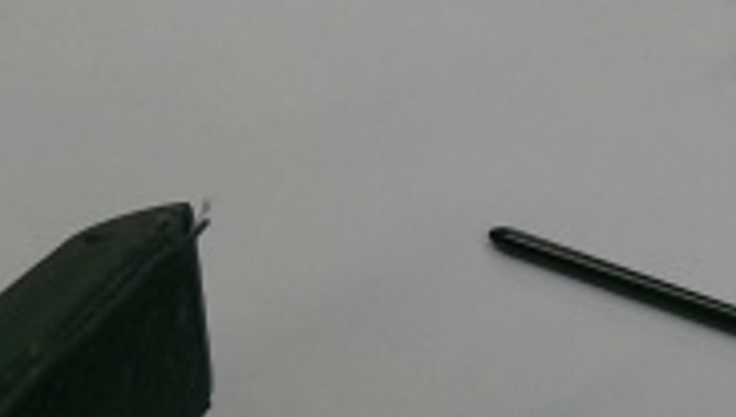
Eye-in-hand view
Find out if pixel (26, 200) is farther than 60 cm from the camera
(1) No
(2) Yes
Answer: (1)
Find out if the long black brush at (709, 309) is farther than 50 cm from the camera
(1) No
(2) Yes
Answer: (1)
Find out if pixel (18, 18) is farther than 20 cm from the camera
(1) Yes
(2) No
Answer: (1)
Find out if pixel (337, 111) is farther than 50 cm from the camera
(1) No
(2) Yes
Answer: (1)
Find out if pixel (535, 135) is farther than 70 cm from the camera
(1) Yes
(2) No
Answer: (2)
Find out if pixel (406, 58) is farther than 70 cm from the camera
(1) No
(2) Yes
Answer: (1)
